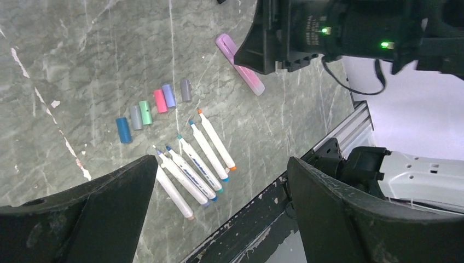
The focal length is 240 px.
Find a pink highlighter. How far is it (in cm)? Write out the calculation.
Location: (226, 45)
Edges: (219, 35), (261, 93)
Size in pixels = sqrt((261 - 219)^2 + (93 - 35)^2) = 72 px
Real size ≈ 11.8 cm
Depth = focal length * real size / size in pixels = 240 * 11.8 / 72 = 39.3 cm
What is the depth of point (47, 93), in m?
0.250
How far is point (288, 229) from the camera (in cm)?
45.8
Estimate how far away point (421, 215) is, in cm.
6.3
